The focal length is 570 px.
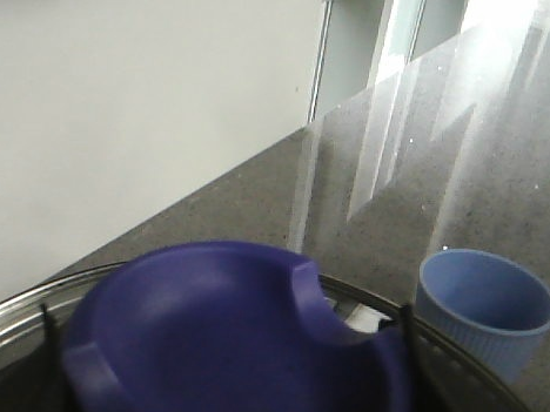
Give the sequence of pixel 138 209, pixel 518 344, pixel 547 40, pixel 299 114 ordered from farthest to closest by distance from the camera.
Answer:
1. pixel 547 40
2. pixel 299 114
3. pixel 138 209
4. pixel 518 344

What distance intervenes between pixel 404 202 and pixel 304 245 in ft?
0.521

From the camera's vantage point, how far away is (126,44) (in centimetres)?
45.6

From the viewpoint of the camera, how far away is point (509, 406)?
85mm

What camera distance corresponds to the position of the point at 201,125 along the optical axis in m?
0.595

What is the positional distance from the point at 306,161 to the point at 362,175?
0.072 m

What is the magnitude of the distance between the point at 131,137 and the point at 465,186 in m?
0.420

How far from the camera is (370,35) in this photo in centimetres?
159.9

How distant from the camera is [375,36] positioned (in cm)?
159.7

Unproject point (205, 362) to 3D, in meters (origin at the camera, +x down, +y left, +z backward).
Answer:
(0.027, 0.012, -0.099)

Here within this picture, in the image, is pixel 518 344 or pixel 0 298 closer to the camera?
pixel 518 344

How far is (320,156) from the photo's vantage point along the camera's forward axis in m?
0.747

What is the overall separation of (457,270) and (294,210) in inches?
9.42

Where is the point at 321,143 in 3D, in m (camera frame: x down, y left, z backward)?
(-0.084, -0.062, -0.778)

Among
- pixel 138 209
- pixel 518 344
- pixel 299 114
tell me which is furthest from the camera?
pixel 299 114

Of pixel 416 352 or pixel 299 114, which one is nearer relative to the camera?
pixel 416 352

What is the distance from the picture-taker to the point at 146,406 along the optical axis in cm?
8.9

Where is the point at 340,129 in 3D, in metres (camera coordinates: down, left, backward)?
(-0.109, -0.093, -0.827)

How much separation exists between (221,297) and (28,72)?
339mm

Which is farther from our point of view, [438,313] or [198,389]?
[438,313]

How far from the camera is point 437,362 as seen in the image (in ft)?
0.308

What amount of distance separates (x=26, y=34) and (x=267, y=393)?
0.355 meters

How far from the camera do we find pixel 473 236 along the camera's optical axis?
2.052 ft
